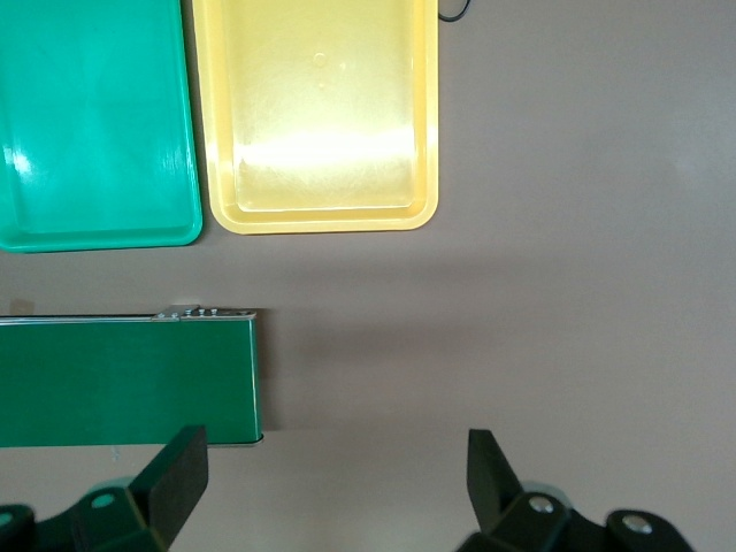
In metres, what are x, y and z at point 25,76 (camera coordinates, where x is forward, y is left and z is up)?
(0.510, 0.398, 0.232)

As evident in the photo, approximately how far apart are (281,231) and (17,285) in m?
0.34

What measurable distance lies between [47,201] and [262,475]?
44.1 centimetres

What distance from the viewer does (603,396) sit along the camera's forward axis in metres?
0.59

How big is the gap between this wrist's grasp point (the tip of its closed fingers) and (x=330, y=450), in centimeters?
46.6

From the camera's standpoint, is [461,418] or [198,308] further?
[461,418]

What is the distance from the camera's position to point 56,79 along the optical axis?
0.51m

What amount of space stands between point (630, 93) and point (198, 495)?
0.60 metres

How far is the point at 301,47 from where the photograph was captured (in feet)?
1.66

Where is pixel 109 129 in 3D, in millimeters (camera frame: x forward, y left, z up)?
(521, 308, 175)

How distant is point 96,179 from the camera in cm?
53.1

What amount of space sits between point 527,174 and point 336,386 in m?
0.36

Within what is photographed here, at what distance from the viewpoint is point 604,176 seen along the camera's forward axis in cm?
54.0

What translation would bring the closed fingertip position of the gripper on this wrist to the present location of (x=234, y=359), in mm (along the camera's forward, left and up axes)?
(341, 145, -33)

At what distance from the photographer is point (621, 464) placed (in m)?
0.61

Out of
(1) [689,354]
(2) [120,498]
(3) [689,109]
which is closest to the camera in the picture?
(2) [120,498]

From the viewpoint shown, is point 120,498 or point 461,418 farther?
point 461,418

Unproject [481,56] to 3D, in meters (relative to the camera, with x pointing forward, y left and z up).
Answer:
(0.513, -0.128, 0.256)

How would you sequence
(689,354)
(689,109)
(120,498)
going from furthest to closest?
(689,354)
(689,109)
(120,498)

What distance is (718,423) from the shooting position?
59.9 centimetres

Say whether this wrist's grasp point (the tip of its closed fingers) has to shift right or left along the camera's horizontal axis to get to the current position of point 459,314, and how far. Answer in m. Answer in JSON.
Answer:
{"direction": "right", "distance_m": 0.123}

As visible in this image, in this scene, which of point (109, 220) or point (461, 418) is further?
point (461, 418)

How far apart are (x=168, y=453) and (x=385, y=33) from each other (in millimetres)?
507

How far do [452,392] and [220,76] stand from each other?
478 millimetres

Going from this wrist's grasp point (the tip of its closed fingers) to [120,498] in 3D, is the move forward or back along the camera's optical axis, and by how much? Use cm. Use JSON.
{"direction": "back", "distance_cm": 5.6}

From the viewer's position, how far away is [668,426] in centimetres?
59.8

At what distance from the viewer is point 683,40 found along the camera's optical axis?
0.51 meters
